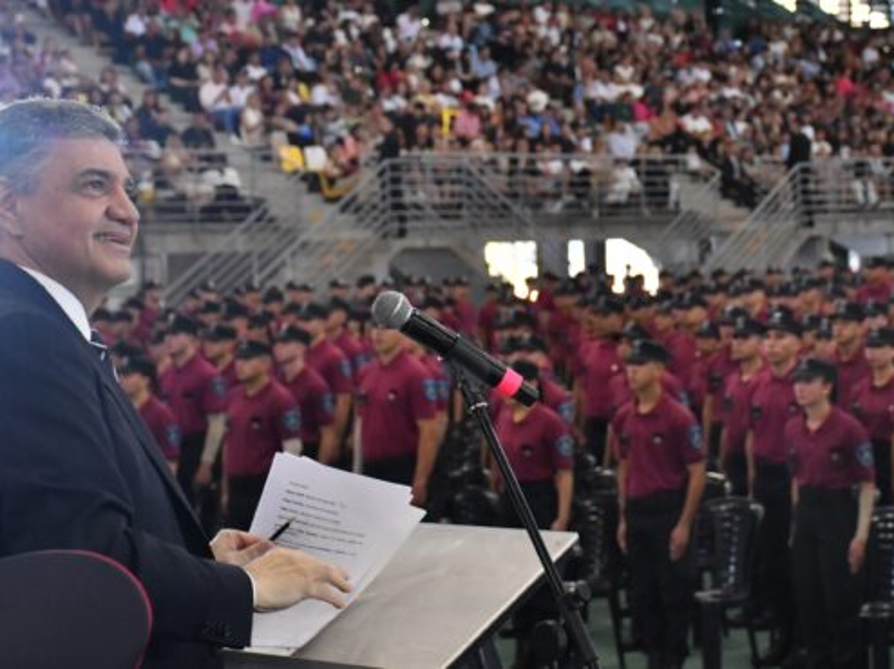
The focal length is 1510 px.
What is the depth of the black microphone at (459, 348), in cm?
281.6
